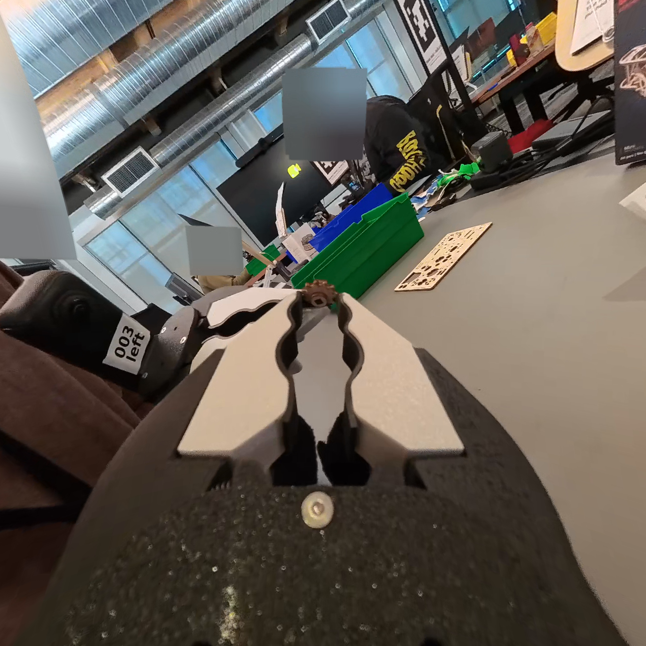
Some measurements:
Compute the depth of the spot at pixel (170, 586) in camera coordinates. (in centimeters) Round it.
approx. 4 cm
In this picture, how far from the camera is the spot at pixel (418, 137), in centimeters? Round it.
approx. 119 cm
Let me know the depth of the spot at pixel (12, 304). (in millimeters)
approx. 148 mm
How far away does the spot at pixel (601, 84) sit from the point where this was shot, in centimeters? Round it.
approx. 207 cm
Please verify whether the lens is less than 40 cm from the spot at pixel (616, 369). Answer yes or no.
yes
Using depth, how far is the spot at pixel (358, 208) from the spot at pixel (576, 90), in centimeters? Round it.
approx. 289 cm
